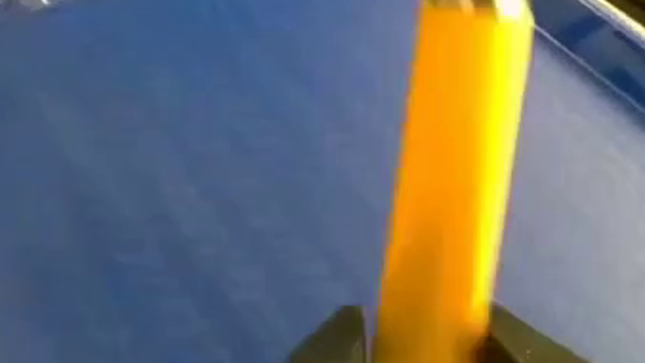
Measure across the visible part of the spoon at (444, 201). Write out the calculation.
True size ≈ 1.7 cm
Opposite edges: (395, 194), (506, 211)
Size in the image = √((506 − 395)² + (211 − 194)²) = 112 px
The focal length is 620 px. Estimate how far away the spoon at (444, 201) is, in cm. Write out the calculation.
Depth = focal length × true size ÷ size in the image = 620 × 1.7 ÷ 112 = 9.4 cm
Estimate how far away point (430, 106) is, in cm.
9.2
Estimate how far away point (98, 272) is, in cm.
22.1
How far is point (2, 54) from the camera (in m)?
0.280
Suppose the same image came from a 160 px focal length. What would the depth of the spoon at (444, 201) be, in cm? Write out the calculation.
Depth = focal length × true size ÷ size in the image = 160 × 1.7 ÷ 112 = 2.4 cm
